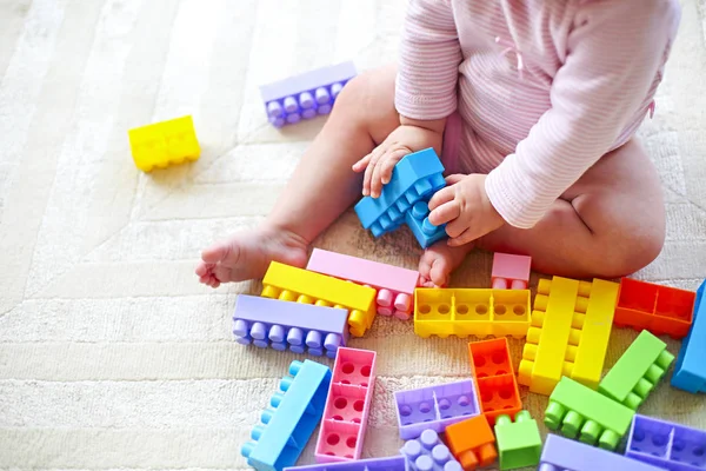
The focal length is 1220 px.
How far away from the viewer does the green toy block @ <587, 415> sit? [meters] Approx. 0.970 metres
how far the pink toy block @ <347, 406> from the blue block in hand @ <401, 192>
[meters] Approx. 0.189 metres
What distance is there between the green toy block @ <587, 415> and the point at <565, 163>? [meters] Approx. 0.202 metres
